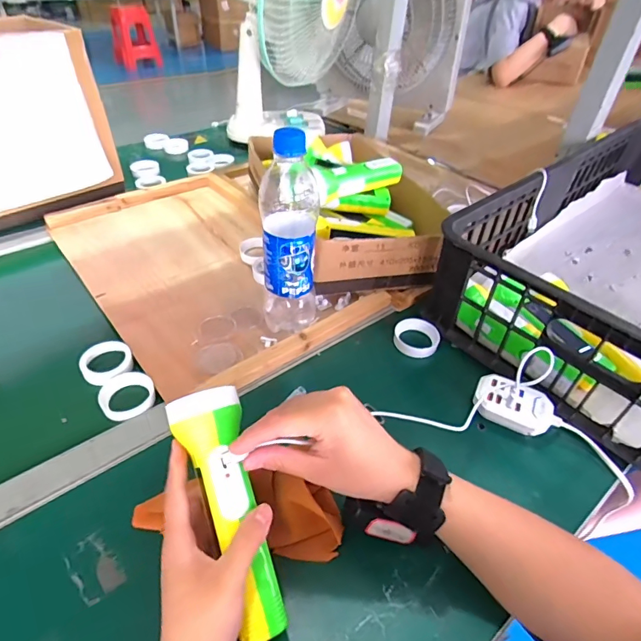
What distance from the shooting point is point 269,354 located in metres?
0.491

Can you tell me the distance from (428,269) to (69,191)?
0.595 meters

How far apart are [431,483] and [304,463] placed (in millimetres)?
88

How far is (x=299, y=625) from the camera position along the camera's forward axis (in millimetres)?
316

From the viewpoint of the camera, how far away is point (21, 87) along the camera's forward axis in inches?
24.60

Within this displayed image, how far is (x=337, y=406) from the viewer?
28.5cm

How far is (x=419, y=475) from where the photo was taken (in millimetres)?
300

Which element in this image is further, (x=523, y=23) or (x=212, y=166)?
(x=523, y=23)

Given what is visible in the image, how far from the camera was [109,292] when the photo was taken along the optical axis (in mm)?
586

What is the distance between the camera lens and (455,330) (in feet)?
1.780

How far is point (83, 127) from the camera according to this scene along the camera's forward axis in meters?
0.688

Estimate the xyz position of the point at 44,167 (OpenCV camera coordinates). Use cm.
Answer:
(-43.6, -24.1, 68.5)

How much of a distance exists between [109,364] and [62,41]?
0.490m

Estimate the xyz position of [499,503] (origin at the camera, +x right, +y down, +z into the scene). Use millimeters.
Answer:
(134, 136, 324)

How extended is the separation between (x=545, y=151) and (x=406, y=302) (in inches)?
23.33

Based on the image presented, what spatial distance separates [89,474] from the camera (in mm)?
397

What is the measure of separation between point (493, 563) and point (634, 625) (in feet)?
0.299

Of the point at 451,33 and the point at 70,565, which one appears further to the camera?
the point at 451,33

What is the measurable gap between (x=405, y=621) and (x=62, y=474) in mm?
319

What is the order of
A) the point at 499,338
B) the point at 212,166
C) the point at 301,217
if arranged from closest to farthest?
the point at 301,217, the point at 499,338, the point at 212,166

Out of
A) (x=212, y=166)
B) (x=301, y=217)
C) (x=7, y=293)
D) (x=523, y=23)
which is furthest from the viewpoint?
(x=523, y=23)

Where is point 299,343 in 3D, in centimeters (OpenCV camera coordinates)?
(-2.4, 2.7, 50.9)

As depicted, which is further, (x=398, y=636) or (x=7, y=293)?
(x=7, y=293)
